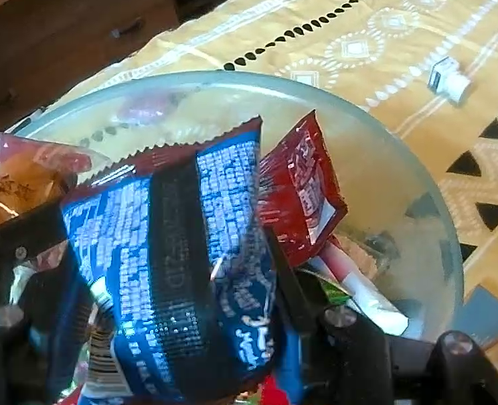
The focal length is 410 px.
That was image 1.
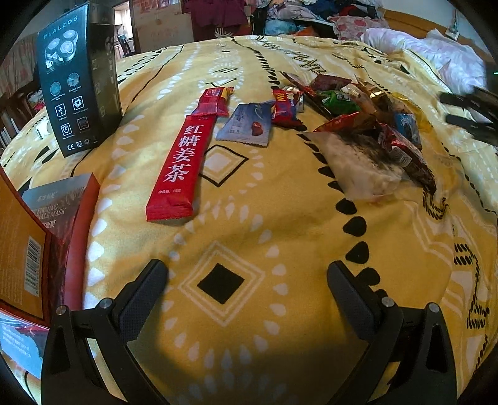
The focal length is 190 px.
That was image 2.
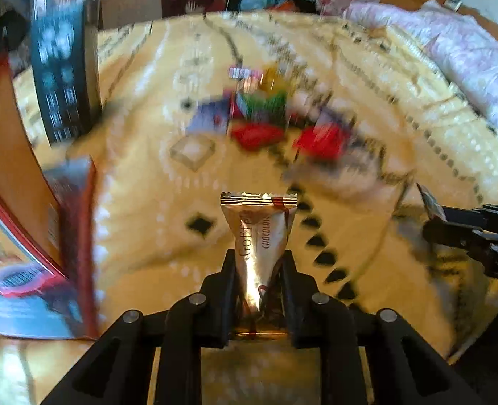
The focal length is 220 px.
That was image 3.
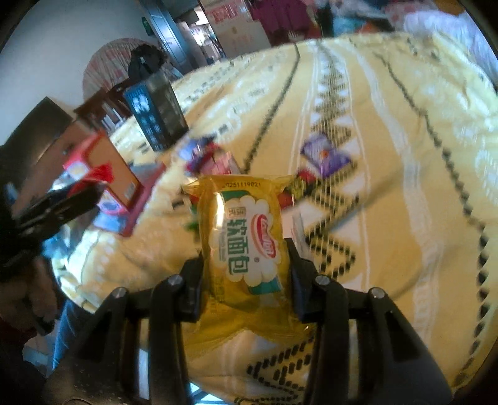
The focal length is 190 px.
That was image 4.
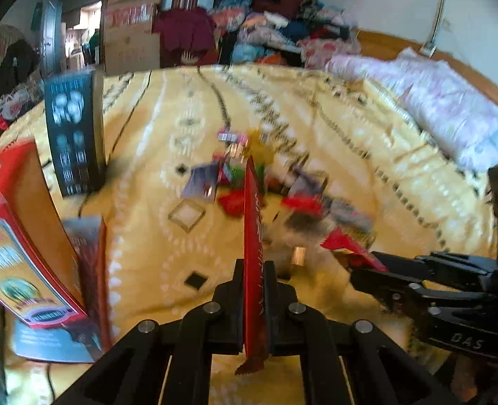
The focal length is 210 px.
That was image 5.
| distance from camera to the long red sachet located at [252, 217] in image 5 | 119 millimetres |
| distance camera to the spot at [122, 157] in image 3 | 204 millimetres |
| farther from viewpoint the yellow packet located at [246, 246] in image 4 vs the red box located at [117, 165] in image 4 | the red box |
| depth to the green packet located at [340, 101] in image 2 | 178 millimetres |
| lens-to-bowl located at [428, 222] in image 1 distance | 235 millimetres |
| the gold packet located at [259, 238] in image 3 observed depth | 106 millimetres |
